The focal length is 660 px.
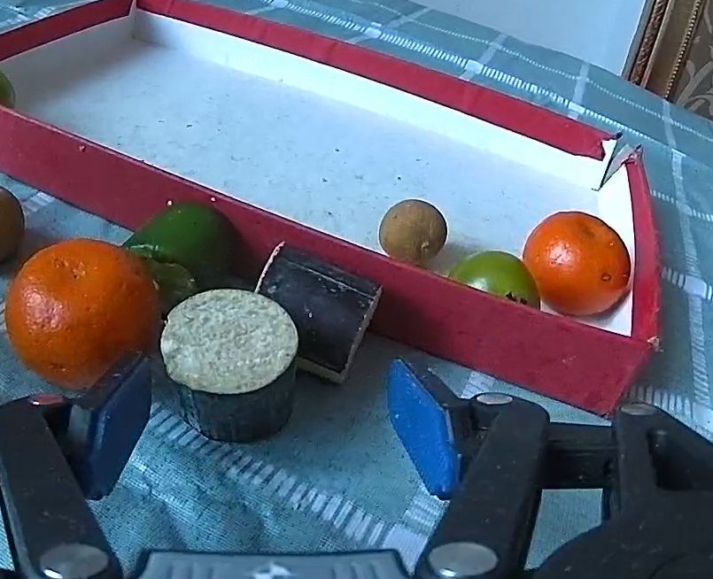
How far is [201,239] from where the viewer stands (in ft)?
0.67

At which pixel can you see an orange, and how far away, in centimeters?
(577,260), 24.9 centimeters

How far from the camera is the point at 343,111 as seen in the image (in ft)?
1.20

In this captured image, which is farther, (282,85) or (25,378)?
(282,85)

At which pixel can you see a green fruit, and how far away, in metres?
(492, 277), 0.220 metres

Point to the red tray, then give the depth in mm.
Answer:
(499, 335), 214 mm

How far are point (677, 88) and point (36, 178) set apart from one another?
0.84 metres

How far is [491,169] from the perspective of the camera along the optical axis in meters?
0.35

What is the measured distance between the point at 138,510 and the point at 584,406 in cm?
15.0

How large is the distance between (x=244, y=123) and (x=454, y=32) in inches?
14.07

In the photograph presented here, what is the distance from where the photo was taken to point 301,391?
199 mm

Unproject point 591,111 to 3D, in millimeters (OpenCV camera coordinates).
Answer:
(192, -137, 497)

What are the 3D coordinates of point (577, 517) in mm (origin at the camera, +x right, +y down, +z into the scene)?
(66, 68, 180)

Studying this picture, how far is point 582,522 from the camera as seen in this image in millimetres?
179

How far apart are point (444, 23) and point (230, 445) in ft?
1.82

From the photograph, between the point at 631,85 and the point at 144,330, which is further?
the point at 631,85

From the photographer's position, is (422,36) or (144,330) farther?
(422,36)

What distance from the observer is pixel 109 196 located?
22.8 centimetres

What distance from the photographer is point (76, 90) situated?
313mm

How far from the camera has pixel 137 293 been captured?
17.0 centimetres
